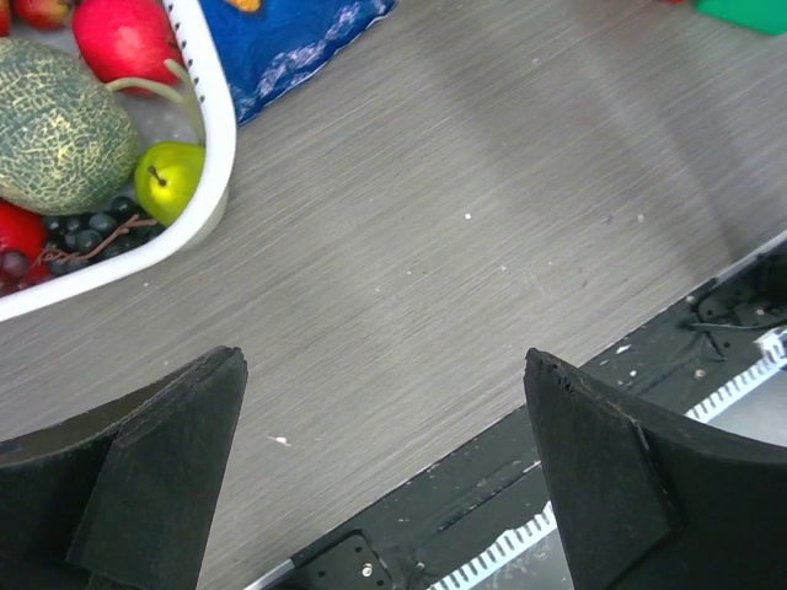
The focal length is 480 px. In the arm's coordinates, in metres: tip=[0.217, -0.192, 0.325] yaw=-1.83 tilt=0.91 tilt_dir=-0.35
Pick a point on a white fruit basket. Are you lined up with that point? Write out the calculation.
White fruit basket: at (215, 137)
Going straight down, the gripper lands at: (345, 324)
Error right in the picture: about -0.087 m
Error up in the picture: about 0.122 m
Picture right, in the arm's axes = (cos(yaw), sin(yaw)) = (cos(-1.83), sin(-1.83)) = (-0.256, -0.967)
Picture up, in the arm's axes = (-sin(yaw), cos(yaw)) = (0.967, -0.256)
Move = error right * picture right + error up * picture up = -0.087 * (-0.256, -0.967) + 0.122 * (0.967, -0.256) = (0.140, 0.053) m
Goal = tip + move = (0.217, -0.192) + (0.140, 0.053) = (0.357, -0.139) m
Length of the move = sqrt(0.140^2 + 0.053^2) = 0.150 m
Lined up (within 0.02 m)? 0.150 >= 0.02, so no
